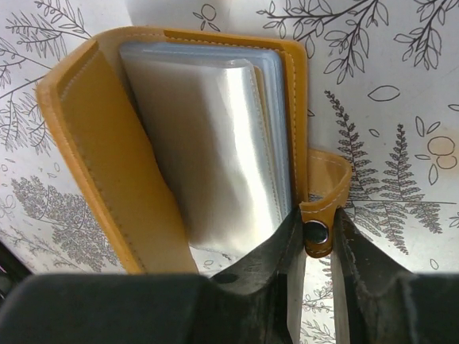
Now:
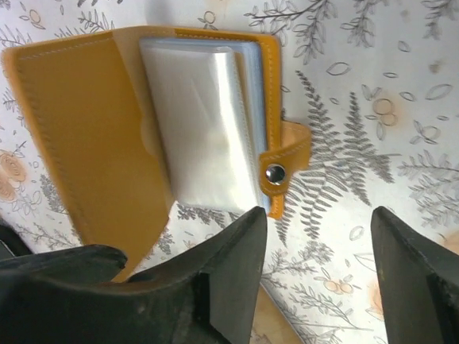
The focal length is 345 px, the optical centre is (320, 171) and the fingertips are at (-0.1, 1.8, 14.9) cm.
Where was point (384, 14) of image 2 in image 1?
out of view
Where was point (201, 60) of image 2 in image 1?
[208, 78]
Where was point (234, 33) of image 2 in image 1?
[245, 38]
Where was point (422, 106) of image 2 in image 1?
out of view
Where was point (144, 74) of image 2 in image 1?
[130, 87]
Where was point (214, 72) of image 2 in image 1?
[227, 94]
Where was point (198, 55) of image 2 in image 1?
[205, 70]
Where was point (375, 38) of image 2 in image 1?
[442, 57]
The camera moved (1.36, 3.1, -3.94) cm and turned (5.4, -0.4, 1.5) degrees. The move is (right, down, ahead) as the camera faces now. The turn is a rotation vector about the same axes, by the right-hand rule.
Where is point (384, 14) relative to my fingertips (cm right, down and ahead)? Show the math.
Match in image 1: out of view, so can't triangulate
Depth by eye ≈ 14.0 cm
Right of the camera = (x − centre x) × depth ÷ focal length = (384 − 320) × 14.0 ÷ 345 = 2.6 cm
Down from the camera = (y − centre y) × depth ÷ focal length = (14 − 171) × 14.0 ÷ 345 = -6.4 cm
From the fingertips = (right, down, depth) − fingertips = (2.6, -6.4, 14.0) − (-0.1, 1.8, 14.9) = (2.7, -8.2, -0.9) cm
Would closing now pinch that exact spot? no
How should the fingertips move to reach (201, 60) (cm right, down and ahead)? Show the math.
Match in image 1: (208, 78)
Lens distortion: small
Corrected for the turn = (208, 78) rotated by (-5.4, 0.4, -1.5) degrees = (211, 115)
Shift in y = 115 − 60 = 55 px
Pixels from centre = 115 − 171 = -56 px
Depth = (focal length × move down − pixels from centre × move ahead) ÷ shift = (345 × 3.1 − (-56) × (-3.94)) ÷ 55 = (1069.5 − 220.64) ÷ 55 = 848.86 ÷ 55 = 15.4 cm
Right of the camera = (x − centre x) × depth ÷ focal length = (201 − 320) × 15.4 ÷ 345 = -5.3 cm
Down from the camera = (y − centre y) × depth ÷ focal length = (60 − 171) × 15.4 ÷ 345 = -5.0 cm
From the fingertips = (right, down, depth) − fingertips = (-5.3, -5.0, 15.4) − (-0.1, 1.8, 14.9) = (-5.2, -6.8, 0.5) cm
Would closing now pinch that exact spot? no
